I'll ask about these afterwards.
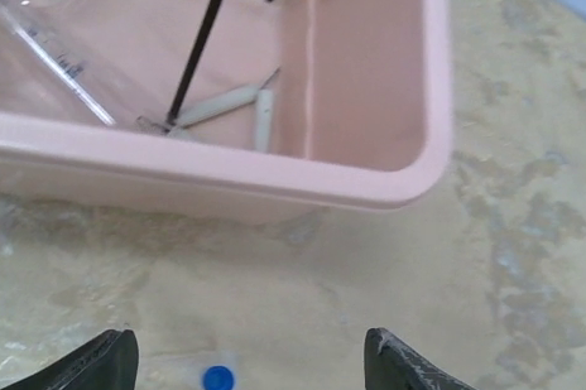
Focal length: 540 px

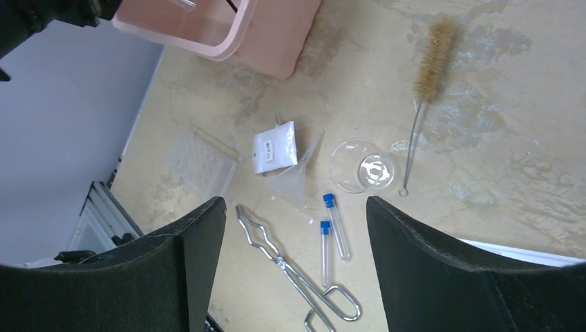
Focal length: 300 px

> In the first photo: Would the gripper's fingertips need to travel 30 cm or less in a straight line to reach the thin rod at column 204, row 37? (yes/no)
Yes
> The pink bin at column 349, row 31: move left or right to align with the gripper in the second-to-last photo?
left
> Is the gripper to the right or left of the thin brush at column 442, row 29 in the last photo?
left
